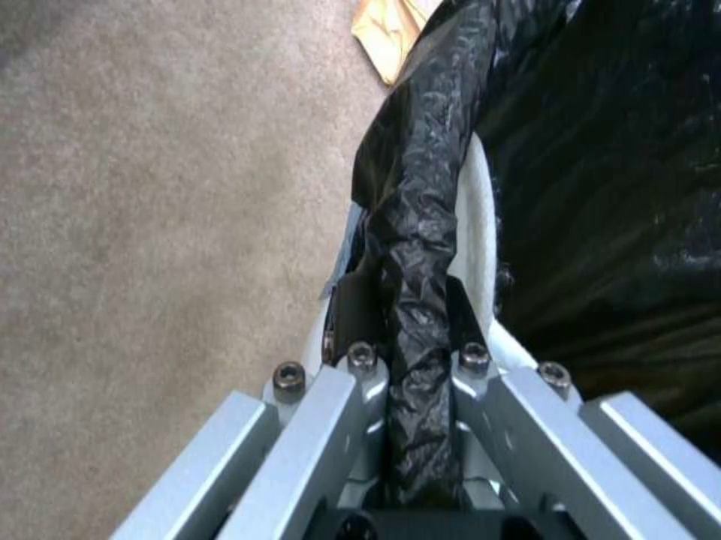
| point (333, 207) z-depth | 52 cm |
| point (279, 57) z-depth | 57 cm |
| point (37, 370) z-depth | 34 cm |
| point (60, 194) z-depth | 39 cm |
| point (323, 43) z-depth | 62 cm |
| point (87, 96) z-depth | 43 cm |
